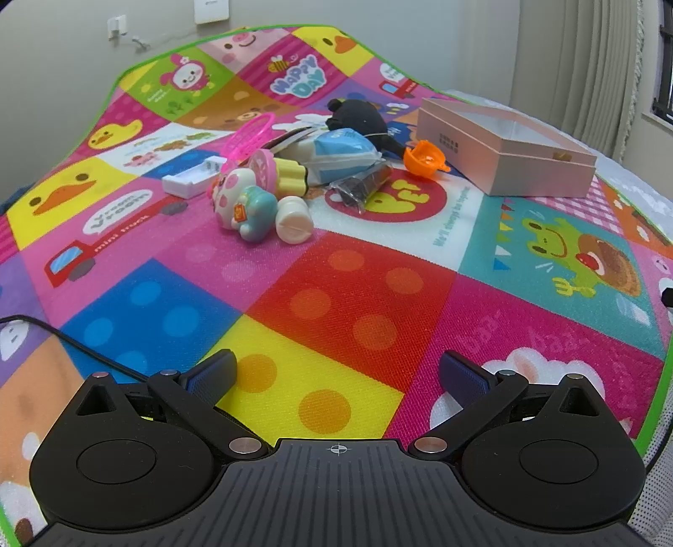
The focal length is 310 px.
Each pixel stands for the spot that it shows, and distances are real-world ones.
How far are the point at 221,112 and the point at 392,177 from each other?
1.597ft

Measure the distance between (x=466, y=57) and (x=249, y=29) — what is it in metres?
1.047

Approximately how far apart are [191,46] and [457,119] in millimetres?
712

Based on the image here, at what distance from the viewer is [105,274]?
0.613 ft

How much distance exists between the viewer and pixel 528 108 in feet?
4.184

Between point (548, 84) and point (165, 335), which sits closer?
point (165, 335)

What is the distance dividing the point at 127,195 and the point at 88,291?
0.176 m

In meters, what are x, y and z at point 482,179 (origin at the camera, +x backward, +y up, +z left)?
(-0.296, 0.102, -0.156)

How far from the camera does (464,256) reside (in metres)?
0.208

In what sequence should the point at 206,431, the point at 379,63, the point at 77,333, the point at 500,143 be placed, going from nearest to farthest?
the point at 206,431 < the point at 77,333 < the point at 500,143 < the point at 379,63

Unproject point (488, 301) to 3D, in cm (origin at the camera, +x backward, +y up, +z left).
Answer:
(-17.2, -1.6, -9.2)

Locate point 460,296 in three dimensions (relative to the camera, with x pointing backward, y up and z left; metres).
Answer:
(-0.176, -0.013, -0.074)

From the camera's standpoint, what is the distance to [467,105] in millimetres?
413

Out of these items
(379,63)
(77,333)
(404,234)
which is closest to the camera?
(77,333)

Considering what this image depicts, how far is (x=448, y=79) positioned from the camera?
1.181m

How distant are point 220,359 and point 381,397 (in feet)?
0.228

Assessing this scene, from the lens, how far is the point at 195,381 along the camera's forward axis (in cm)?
9.3

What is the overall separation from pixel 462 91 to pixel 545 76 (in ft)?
1.914

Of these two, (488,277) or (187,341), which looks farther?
(488,277)

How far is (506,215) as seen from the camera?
26.0 centimetres

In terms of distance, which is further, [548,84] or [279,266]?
[548,84]

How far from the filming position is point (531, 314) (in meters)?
0.161

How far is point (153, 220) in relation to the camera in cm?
24.5
